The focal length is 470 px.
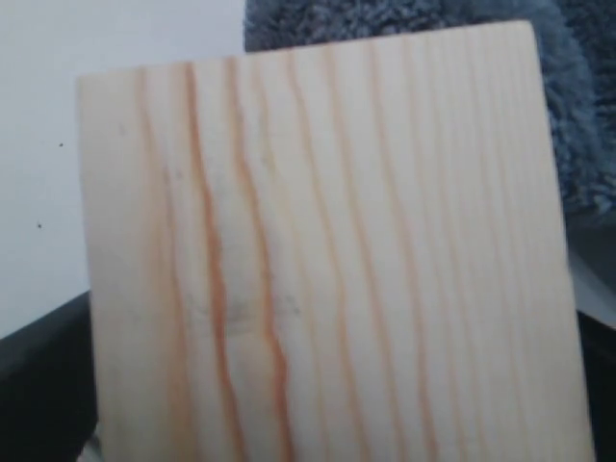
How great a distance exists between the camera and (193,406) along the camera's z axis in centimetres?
7.2

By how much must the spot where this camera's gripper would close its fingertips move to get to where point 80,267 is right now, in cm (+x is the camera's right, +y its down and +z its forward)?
(-7.6, -1.3, 3.8)

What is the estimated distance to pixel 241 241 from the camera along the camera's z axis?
2.92 inches

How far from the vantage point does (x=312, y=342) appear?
72 millimetres

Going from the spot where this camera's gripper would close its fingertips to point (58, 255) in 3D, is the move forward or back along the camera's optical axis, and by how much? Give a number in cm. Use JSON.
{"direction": "forward", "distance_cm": 3.9}

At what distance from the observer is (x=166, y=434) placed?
0.072m

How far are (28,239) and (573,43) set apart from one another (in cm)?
16.3

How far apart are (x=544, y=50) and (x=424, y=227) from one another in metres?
0.041

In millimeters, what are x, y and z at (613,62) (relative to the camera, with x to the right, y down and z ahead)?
(58, -28, 90)

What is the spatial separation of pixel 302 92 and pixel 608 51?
0.061 m

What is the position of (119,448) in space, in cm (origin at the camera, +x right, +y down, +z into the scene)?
(-2.8, 3.6, 7.2)

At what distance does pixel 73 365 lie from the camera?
3.46 inches

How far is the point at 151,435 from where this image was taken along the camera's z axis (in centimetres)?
7.2

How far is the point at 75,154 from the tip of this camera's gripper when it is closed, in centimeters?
10.2

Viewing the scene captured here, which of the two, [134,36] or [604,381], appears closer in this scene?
[604,381]

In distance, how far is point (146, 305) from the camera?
0.242 ft

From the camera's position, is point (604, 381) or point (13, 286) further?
point (13, 286)

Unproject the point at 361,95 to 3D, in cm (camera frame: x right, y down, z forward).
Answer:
(0.9, -1.8, 7.6)

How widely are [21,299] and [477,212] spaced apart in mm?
150

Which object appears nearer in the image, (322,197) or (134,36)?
(322,197)

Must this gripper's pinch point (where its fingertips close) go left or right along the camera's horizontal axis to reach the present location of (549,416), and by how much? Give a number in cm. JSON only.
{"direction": "right", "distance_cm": 3.5}

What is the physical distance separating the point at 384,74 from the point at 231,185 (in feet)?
0.100

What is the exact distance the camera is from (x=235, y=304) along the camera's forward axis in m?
0.073

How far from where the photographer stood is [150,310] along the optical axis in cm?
7.4

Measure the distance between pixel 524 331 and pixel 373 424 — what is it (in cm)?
2.7
